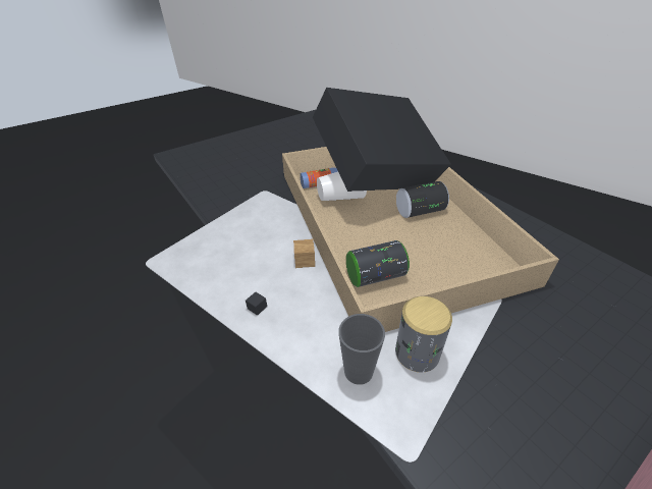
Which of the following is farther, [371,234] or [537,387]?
[371,234]

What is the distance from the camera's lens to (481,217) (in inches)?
34.07

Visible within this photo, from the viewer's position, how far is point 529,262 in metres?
0.749

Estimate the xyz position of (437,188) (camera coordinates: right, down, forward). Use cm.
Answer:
(27.0, -13.4, 88.2)

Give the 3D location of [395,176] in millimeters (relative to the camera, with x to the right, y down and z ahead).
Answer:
(160, -156, 838)

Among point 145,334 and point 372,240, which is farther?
point 145,334

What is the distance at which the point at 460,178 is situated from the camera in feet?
2.997

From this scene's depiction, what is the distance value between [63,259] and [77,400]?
3.440 feet

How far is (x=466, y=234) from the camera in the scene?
85.9cm

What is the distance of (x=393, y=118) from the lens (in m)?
0.888

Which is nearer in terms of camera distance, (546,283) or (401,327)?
(401,327)

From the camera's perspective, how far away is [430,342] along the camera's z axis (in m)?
0.538

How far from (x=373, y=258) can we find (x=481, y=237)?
0.313 m

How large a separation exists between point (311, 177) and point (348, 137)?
23.2 centimetres

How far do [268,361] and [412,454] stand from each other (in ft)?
4.128

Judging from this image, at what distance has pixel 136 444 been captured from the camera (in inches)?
55.49

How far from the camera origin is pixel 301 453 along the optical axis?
1375 millimetres
